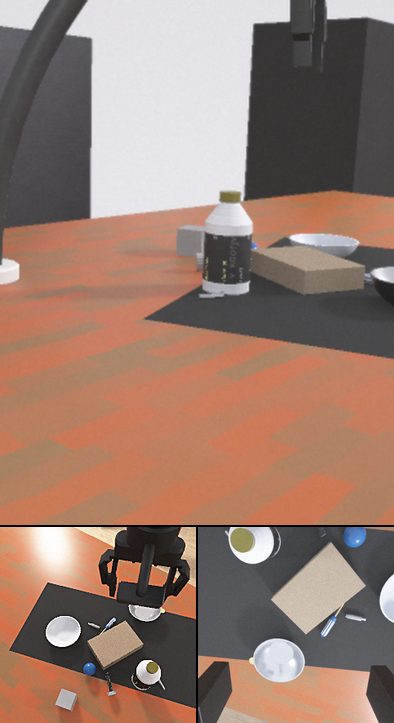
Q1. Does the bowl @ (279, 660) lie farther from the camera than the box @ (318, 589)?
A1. Yes

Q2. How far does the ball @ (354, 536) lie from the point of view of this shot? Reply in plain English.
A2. Looking through the camera, the ball @ (354, 536) is about 33.0 centimetres away.

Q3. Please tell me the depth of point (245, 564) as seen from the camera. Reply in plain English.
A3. The camera's distance to point (245, 564) comes out to 39.8 centimetres.

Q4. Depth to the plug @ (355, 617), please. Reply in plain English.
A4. The range from the camera to the plug @ (355, 617) is 41.8 centimetres.

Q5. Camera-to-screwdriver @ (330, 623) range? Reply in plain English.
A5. The camera's distance to the screwdriver @ (330, 623) comes out to 42.7 centimetres.

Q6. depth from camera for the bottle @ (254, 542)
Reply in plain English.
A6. From where the picture was taken, the bottle @ (254, 542) is about 25.9 centimetres away.

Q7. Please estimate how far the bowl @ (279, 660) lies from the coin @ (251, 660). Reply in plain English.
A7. The coin @ (251, 660) lies at a distance from the bowl @ (279, 660) of about 7.2 centimetres.

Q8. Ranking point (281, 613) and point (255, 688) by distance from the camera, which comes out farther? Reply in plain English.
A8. In terms of distance to the camera, between point (281, 613) and point (255, 688) the larger belongs to point (255, 688).

